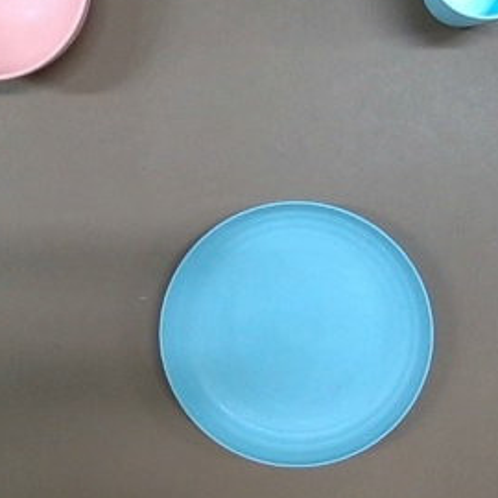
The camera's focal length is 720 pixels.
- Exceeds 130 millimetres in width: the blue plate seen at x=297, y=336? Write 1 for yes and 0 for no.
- 1
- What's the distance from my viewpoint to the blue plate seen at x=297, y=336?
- approximately 539 millimetres
